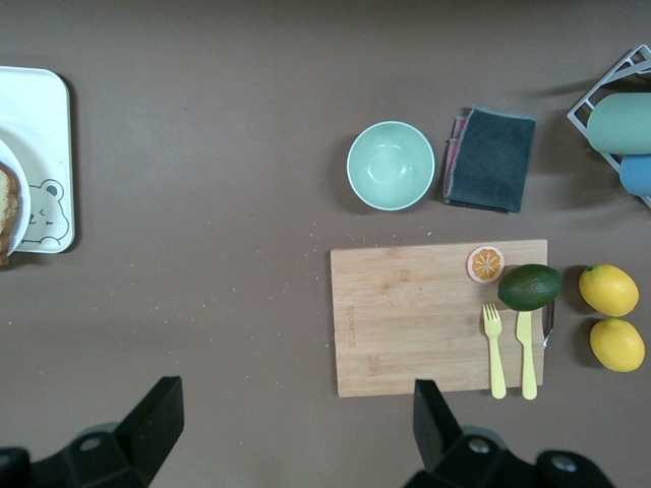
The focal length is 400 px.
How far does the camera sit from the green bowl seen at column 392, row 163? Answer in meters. 0.571 m.
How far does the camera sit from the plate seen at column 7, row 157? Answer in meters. 0.564 m.
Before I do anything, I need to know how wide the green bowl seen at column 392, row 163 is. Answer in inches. 4.7 in.
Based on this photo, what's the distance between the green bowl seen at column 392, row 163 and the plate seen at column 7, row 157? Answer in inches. 21.9 in.
